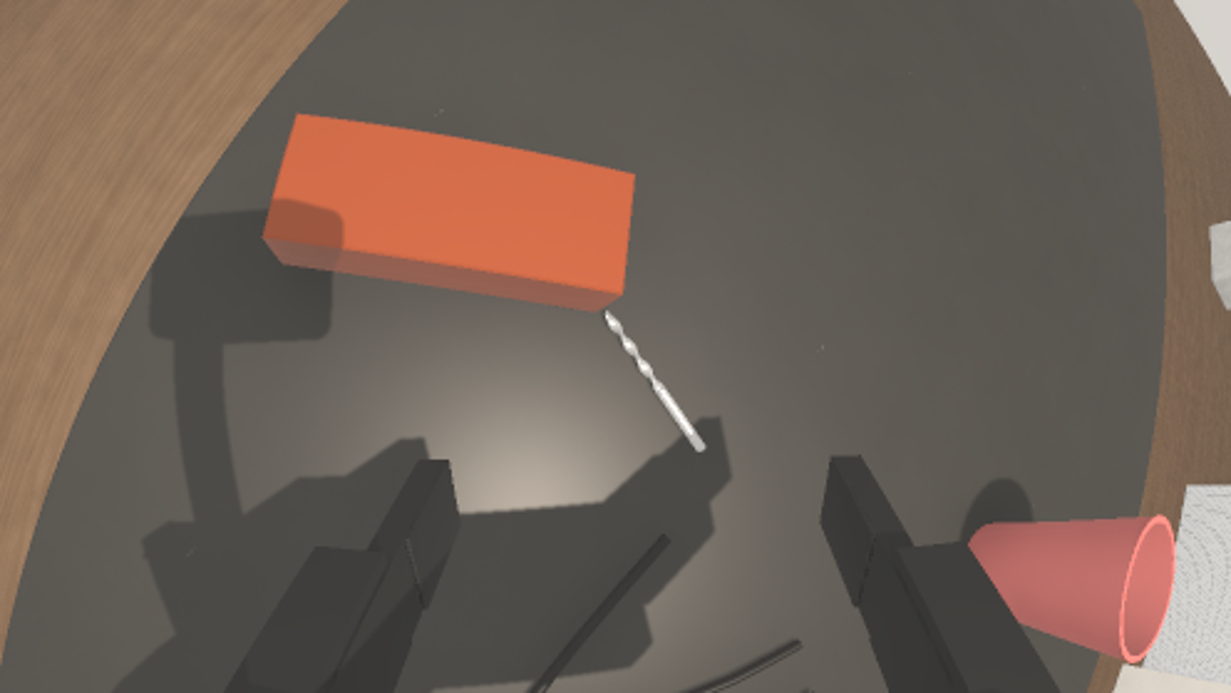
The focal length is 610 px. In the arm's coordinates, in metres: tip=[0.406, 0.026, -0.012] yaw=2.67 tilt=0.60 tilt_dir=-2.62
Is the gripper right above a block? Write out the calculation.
Block: at (450, 214)
Where the gripper would land if lowered straight down: (594, 482)
Offset right in the image ≈ -0.055 m
Offset up in the image ≈ 0.082 m
Image right, in the arm's axes = (cos(yaw), sin(yaw)) = (cos(2.67), sin(2.67)) = (-0.891, 0.454)
Image up, in the arm's axes = (-sin(yaw), cos(yaw)) = (-0.454, -0.891)
Move = offset right × image right + offset up × image up = -0.055 × (-0.891, 0.454) + 0.082 × (-0.454, -0.891) = (0.012, -0.098) m
Target = tip + move = (0.406, 0.026) + (0.012, -0.098) = (0.418, -0.072) m
Length of the move = √(0.012² + (-0.098)²) = 0.099 m
Lined up (within 0.02 m)? 0.099 ≥ 0.02, so no
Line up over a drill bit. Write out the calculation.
Drill bit: at (656, 386)
Where the gripper would land if lowered straight down: (594, 482)
Offset right in the image ≈ 0.023 m
Offset up in the image ≈ 0.034 m
Image right, in the arm's axes = (cos(yaw), sin(yaw)) = (cos(2.67), sin(2.67)) = (-0.891, 0.454)
Image up, in the arm's axes = (-sin(yaw), cos(yaw)) = (-0.454, -0.891)
Move = offset right × image right + offset up × image up = 0.023 × (-0.891, 0.454) + 0.034 × (-0.454, -0.891) = (-0.036, -0.020) m
Target = tip + move = (0.406, 0.026) + (-0.036, -0.020) = (0.370, 0.006) m
Length of the move = √((-0.036)² + (-0.020)²) = 0.041 m
Lined up to begin with (within 0.02 m)? 0.041 ≥ 0.02, so no
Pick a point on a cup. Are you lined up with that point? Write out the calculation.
Cup: at (1085, 579)
Where the gripper would land if lowered straight down: (594, 482)
Offset right in the image ≈ 0.188 m
Offset up in the image ≈ -0.052 m
Image right, in the arm's axes = (cos(yaw), sin(yaw)) = (cos(2.67), sin(2.67)) = (-0.891, 0.454)
Image up, in the arm's axes = (-sin(yaw), cos(yaw)) = (-0.454, -0.891)
Move = offset right × image right + offset up × image up = 0.188 × (-0.891, 0.454) + (-0.052) × (-0.454, -0.891) = (-0.144, 0.132) m
Target = tip + move = (0.406, 0.026) + (-0.144, 0.132) = (0.262, 0.158) m
Length of the move = √((-0.144)² + 0.132²) = 0.195 m
Lined up (within 0.02 m)? 0.195 ≥ 0.02, so no
